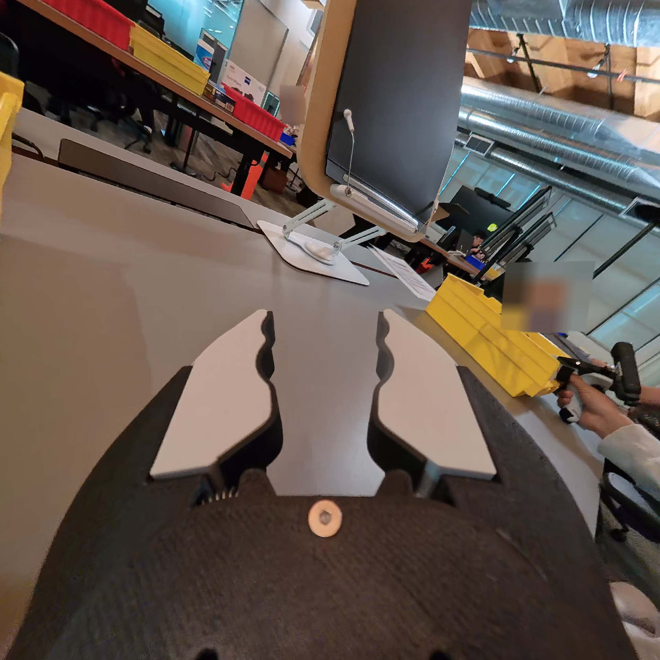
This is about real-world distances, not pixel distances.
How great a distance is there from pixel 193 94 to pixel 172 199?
1.251m

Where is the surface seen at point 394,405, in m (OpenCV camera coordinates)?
(0.018, 0.021, 0.076)

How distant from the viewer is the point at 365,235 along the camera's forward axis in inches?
22.50

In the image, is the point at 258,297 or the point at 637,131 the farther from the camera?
the point at 637,131

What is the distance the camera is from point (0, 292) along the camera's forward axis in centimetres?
17.4

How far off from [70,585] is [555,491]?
0.091 metres

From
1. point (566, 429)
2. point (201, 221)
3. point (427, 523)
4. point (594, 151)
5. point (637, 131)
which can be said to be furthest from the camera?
point (594, 151)

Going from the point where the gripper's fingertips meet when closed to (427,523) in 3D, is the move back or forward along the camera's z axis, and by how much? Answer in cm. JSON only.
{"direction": "back", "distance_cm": 9.5}

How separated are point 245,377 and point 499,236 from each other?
4.831 ft

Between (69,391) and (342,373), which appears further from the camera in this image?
(342,373)

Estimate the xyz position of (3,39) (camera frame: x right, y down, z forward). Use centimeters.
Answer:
(-33.0, -29.3, 28.0)

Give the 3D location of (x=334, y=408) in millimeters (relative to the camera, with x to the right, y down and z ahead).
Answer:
(4, 72, 252)

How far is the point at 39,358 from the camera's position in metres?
0.157

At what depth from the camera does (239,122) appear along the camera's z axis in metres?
1.385

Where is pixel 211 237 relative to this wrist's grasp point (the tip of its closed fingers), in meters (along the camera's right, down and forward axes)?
(-0.163, -0.120, 0.240)

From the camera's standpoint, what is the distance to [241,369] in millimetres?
89

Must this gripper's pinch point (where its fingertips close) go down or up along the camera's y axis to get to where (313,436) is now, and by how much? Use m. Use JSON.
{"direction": "down", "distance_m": 0.092}

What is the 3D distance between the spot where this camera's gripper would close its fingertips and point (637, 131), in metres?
5.532

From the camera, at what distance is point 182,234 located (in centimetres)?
34.7

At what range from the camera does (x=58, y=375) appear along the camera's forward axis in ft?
0.509

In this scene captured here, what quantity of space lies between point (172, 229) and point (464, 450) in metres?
0.393

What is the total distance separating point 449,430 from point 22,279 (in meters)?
0.274

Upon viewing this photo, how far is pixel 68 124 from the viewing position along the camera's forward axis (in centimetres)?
167.0

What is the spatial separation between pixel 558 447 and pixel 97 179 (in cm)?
78.2

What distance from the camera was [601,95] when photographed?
3.720 m

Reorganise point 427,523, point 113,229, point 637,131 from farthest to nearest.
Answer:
point 637,131, point 113,229, point 427,523

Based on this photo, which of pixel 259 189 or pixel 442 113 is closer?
pixel 442 113
